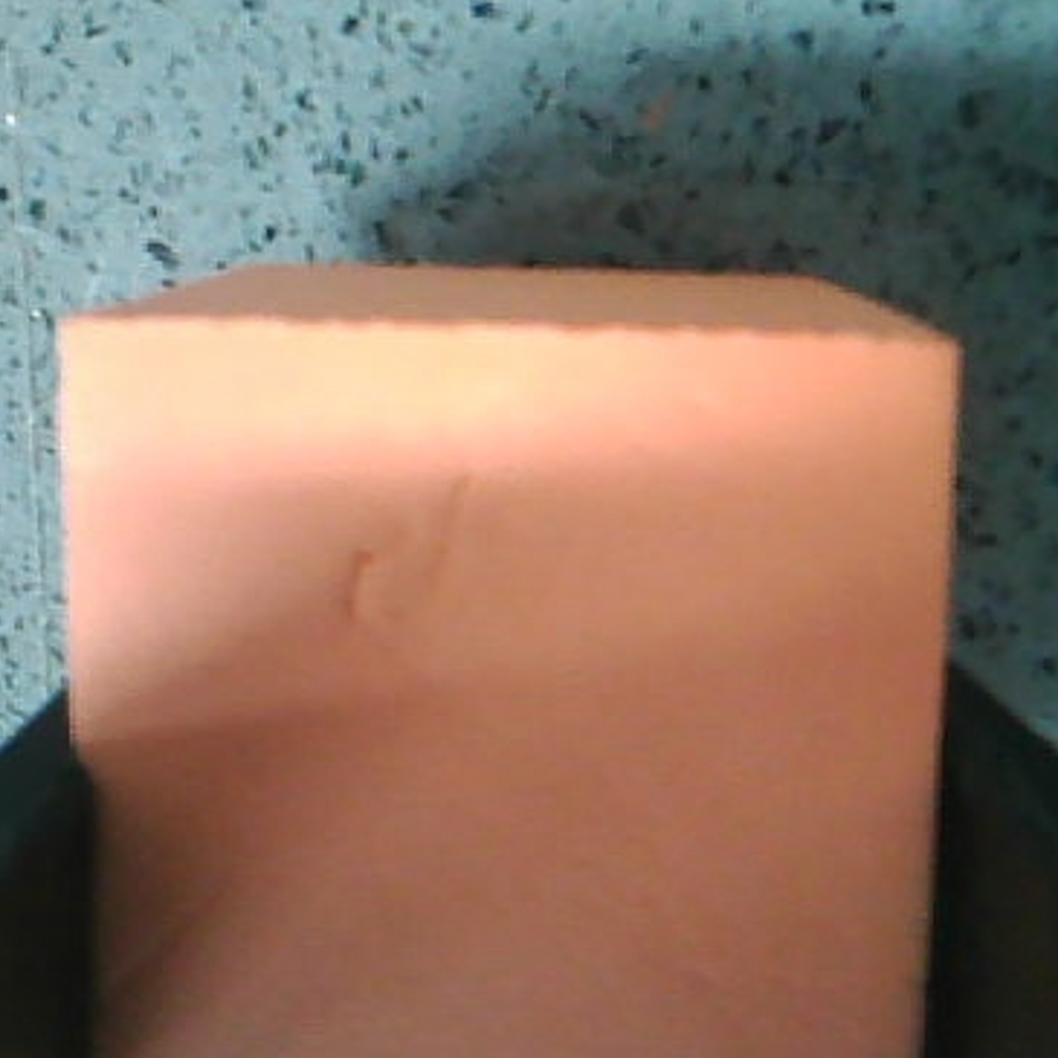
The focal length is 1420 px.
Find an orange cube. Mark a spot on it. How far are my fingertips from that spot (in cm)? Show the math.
Where the fingertips would meet: pixel (537, 749), depth ≈ 11.7 cm
Orange cube: pixel (505, 679), depth ≈ 9.6 cm
Forward = object depth - fingertip depth = 9.6 - 11.7 = -2.1 cm
Right of the fingertips ≈ -0.3 cm
Down from the fingertips ≈ -1.0 cm
Total distance = sqrt(forward^2 + right^2 + down^2) = sqrt((-2.1)^2 + (-0.3)^2 + (-1.0)^2) = 2.3 cm
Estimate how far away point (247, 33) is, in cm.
16.3
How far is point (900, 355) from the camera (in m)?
0.09
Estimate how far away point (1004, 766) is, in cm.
9.0
